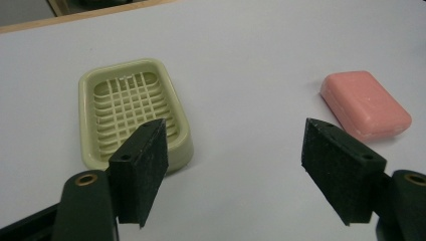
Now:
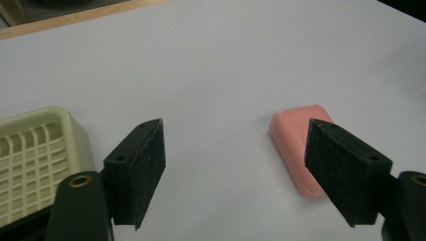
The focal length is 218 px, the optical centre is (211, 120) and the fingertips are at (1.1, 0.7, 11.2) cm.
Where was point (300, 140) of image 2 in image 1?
[352, 95]
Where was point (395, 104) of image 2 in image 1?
out of view
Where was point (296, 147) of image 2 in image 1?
[349, 100]
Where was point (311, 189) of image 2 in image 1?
[363, 129]
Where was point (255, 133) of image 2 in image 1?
[307, 94]
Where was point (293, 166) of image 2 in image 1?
[346, 114]
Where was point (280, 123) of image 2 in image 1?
[333, 82]
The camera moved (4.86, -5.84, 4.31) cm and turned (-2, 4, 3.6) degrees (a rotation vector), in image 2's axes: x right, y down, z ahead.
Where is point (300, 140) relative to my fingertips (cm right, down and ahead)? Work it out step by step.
In image 1: (352, 95)
Lens distortion: small
Corrected for the turn = (352, 95) rotated by (2, -4, -3.6) degrees = (330, 80)
Parallax in y = 80 - 140 = -60 px
Pixels from centre = 80 - 120 = -40 px
Depth = (focal length × move down - pixels from centre × move ahead) / parallax = (218 × (-5.84) - (-40) × 4.31) / (-60) = (-1273.12 - (-172.4)) / (-60) = -1100.72 / (-60) = 18.3 cm
Right of the camera = (x - centre x) × depth / focal length = (300 - 211) × 18.3 / 218 = 7.5 cm
Down from the camera = (y - centre y) × depth / focal length = (140 - 120) × 18.3 / 218 = 1.7 cm
From the fingertips = (right, down, depth) - fingertips = (7.5, 1.7, 18.3) - (1.1, 0.7, 11.2) = (6.4, 1.0, 7.1) cm
Between the fingers? no
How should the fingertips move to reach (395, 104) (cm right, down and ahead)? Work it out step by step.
In image 1: out of view, so can't triangulate
Estimated depth ≈ 24.6 cm
Right of the camera ≈ 20.9 cm
Down from the camera ≈ -1.7 cm
From the fingertips = (right, down, depth) - fingertips = (20.9, -1.7, 24.6) - (1.1, 0.7, 11.2) = (19.8, -2.4, 13.4) cm
Between the fingers? no
